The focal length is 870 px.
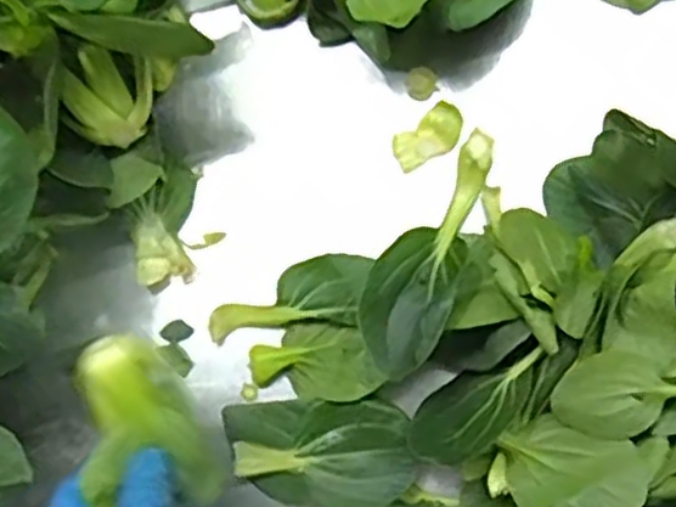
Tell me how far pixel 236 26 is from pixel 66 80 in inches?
4.51

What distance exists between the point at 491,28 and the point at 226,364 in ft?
0.752

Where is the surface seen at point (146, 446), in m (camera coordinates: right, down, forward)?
(-0.080, 0.080, 0.372)

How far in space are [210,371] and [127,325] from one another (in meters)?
0.052

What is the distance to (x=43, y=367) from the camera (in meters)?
0.459

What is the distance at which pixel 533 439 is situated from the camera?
42.0 cm

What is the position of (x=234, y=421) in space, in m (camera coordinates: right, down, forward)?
(-0.052, 0.084, 0.447)

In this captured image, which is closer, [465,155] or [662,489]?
[662,489]

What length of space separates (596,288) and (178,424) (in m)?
0.206

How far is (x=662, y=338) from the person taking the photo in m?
0.407

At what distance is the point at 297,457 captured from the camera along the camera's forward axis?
0.439 m

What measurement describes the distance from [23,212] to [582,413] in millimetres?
270

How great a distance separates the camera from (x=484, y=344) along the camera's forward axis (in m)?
0.422

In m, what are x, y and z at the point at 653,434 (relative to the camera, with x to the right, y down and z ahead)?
(0.148, 0.085, 0.403)

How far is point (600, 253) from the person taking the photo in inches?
17.52

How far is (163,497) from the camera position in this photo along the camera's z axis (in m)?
0.368

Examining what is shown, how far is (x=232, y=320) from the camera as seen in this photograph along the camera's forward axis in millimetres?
453

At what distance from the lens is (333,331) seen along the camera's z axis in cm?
45.2

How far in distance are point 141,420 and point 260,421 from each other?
9.1 centimetres

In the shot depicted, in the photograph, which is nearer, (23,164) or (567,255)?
(23,164)

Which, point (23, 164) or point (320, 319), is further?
point (320, 319)
